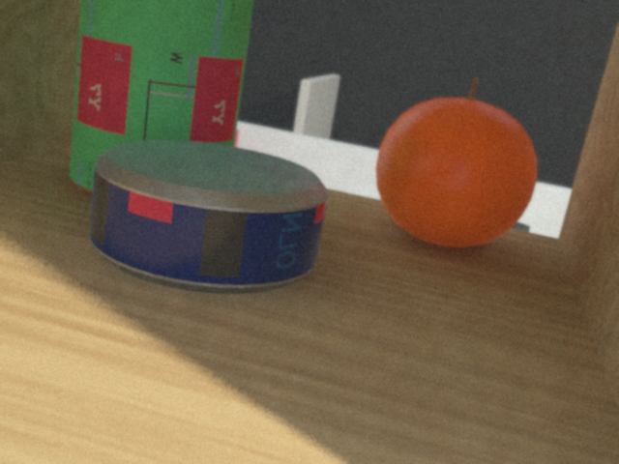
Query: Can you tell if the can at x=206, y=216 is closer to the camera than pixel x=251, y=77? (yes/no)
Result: Yes.
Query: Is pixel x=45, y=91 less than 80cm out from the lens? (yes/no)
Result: Yes.
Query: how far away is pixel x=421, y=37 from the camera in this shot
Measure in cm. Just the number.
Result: 301.2
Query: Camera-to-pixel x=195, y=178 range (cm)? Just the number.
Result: 23.4
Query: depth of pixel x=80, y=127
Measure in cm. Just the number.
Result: 30.6
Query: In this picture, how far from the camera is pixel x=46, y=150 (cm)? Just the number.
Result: 37.9
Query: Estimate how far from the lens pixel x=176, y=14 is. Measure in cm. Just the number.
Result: 28.2
